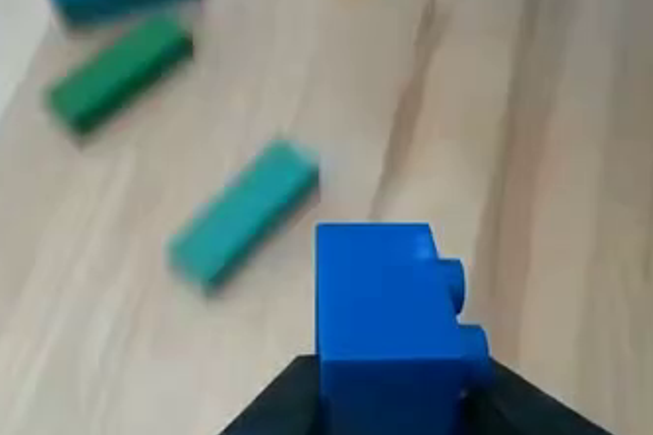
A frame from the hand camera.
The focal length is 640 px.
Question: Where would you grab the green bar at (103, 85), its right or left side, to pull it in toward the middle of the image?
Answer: Right.

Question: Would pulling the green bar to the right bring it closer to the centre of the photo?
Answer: Yes.

